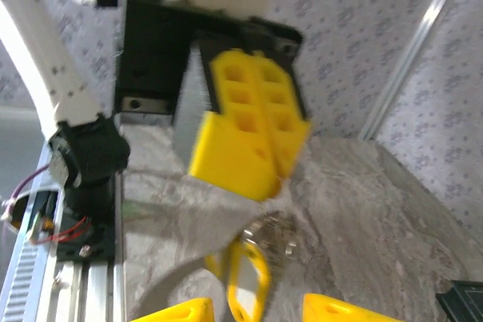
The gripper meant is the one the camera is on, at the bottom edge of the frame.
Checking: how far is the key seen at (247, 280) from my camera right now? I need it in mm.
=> It's about 128 millimetres away.
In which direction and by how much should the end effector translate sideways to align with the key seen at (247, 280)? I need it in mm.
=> 4 millimetres to the left, more or less.
